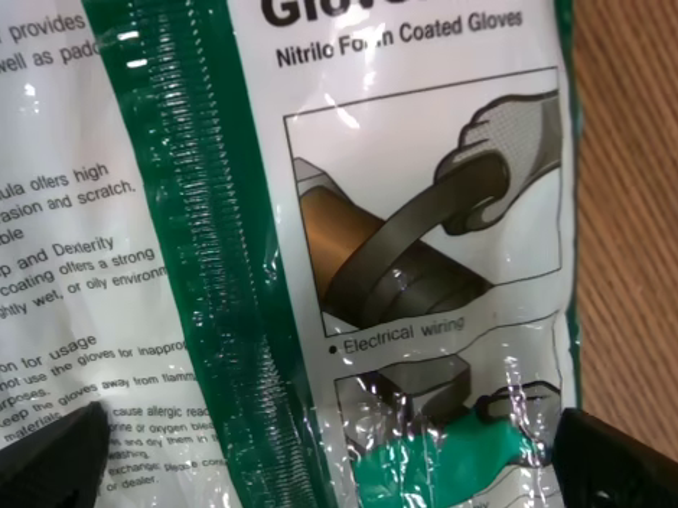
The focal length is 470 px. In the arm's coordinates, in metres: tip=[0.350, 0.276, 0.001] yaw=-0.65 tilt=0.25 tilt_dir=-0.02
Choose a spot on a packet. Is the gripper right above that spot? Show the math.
Packet: at (303, 201)
Where the gripper would land: (329, 430)
Offset right in the image ≈ -0.004 m
Offset up in the image ≈ 0.047 m
Image right, in the arm's axes = (cos(yaw), sin(yaw)) = (cos(-0.65), sin(-0.65)) = (0.796, -0.605)
Image up, in the arm's axes = (-sin(yaw), cos(yaw)) = (0.605, 0.796)
Move = offset right × image right + offset up × image up = -0.004 × (0.796, -0.605) + 0.047 × (0.605, 0.796) = (0.025, 0.040) m
Target = tip + move = (0.350, 0.276) + (0.025, 0.040) = (0.375, 0.316) m
Distance to move = √(0.025² + 0.040²) = 0.047 m
Lined up (within 0.02 m)? 0.047 ≥ 0.02, so no
